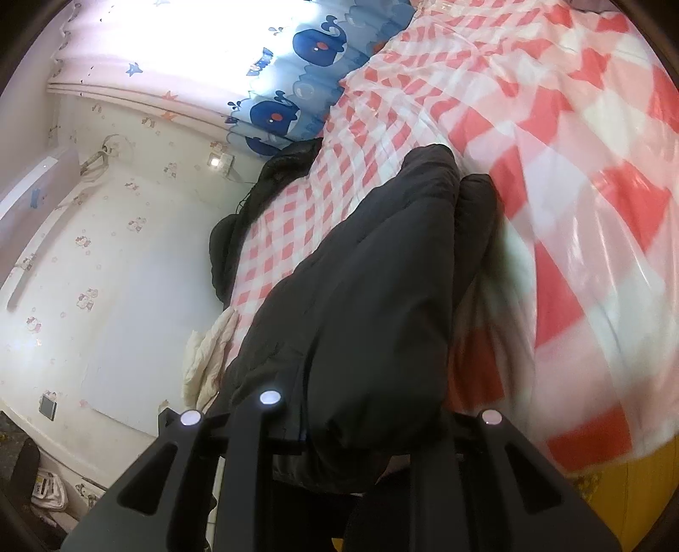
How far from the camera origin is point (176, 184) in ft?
4.065

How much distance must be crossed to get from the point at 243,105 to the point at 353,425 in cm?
123.8

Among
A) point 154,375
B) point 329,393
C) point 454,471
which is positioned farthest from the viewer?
point 154,375

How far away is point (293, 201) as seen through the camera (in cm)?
95.6

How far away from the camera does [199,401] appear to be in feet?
2.001

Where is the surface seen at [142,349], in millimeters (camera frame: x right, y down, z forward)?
(-756, 244, 765)

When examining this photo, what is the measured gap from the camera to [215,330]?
28.64 inches

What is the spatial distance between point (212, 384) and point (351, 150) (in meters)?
0.763

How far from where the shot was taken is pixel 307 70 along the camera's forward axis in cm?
79.2

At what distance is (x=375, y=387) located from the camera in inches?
2.75

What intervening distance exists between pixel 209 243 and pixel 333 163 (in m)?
0.829

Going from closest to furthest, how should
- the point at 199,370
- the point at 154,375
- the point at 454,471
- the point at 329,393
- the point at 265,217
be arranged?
the point at 454,471 < the point at 329,393 < the point at 199,370 < the point at 154,375 < the point at 265,217

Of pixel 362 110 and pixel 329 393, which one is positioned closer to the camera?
pixel 329 393

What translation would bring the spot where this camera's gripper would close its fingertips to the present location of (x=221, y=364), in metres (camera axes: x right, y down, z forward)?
(-0.354, 0.197, 0.564)

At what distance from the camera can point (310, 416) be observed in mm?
76

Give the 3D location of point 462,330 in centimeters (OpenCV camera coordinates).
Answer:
(8.3, 3.1, 16.5)

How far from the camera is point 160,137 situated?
3.287 feet

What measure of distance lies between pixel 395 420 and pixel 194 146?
150.8 cm

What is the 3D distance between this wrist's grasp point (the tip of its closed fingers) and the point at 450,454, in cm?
7.9

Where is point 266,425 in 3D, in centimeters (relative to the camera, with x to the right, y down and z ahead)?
(-2.3, 4.3, 7.0)

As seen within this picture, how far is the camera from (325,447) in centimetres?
7.4

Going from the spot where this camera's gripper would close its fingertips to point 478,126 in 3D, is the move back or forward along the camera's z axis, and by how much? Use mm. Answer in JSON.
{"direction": "forward", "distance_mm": 76}

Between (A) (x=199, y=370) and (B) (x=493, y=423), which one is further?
(A) (x=199, y=370)

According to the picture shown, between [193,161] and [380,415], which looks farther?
[193,161]

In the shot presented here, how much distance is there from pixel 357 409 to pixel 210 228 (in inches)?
57.56

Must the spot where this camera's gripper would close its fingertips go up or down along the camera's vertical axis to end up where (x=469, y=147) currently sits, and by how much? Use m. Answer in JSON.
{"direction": "up", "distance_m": 0.171}

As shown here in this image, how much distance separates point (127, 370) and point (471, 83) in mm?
1207
